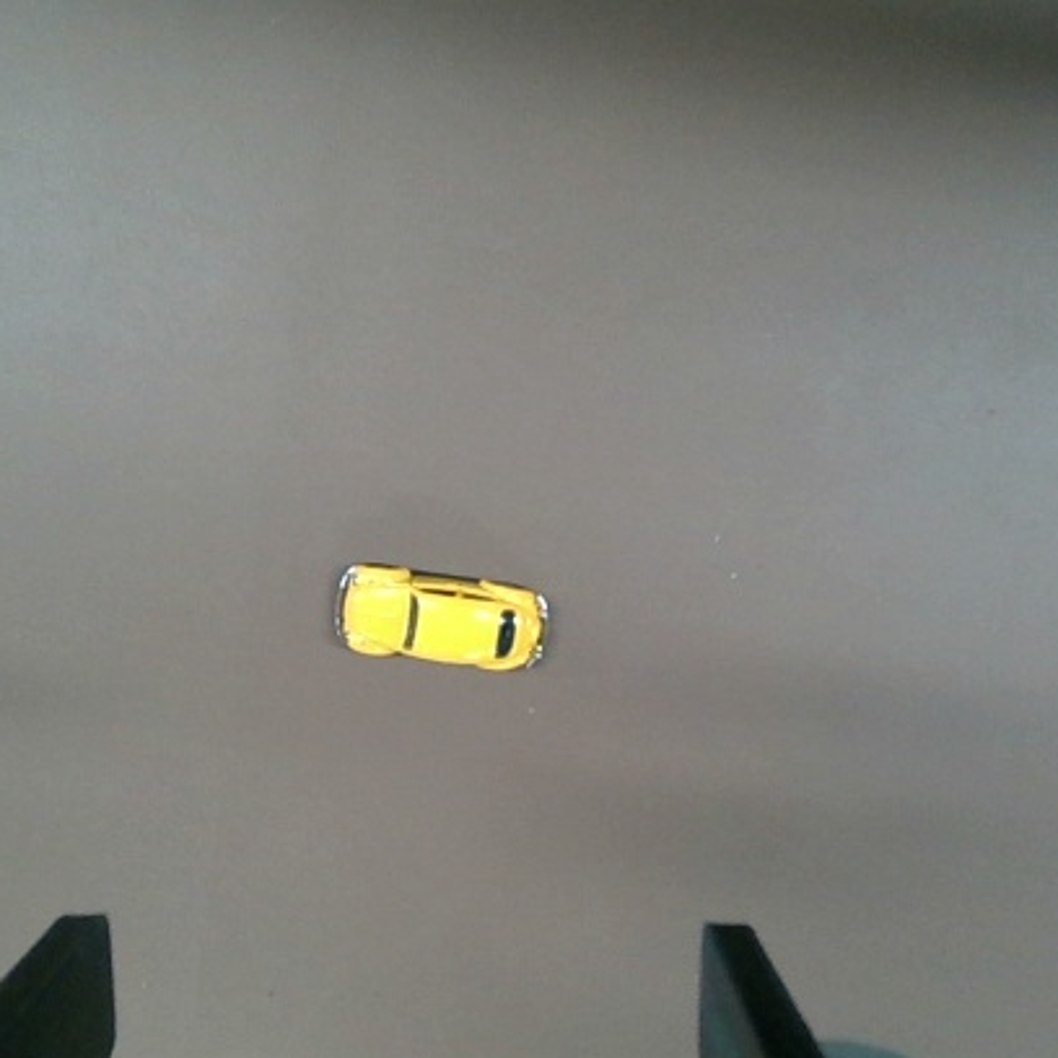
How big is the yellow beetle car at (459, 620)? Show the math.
Physical span ≈ 11.0 cm
Endpoints: (338, 605), (544, 631)
Span in the image = √((544 - 338)² + (631 - 605)²) = 208 px
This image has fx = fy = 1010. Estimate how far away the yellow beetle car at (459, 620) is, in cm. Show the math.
Distance = focal length × physical span / span in the image = 1010 × 11.0 / 208 = 53.4 cm
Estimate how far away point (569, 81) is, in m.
0.508
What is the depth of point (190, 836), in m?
0.562
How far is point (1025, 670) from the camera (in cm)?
56.3
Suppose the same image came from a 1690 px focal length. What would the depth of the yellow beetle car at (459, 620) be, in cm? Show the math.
Distance = focal length × physical span / span in the image = 1690 × 11.0 / 208 = 89.4 cm
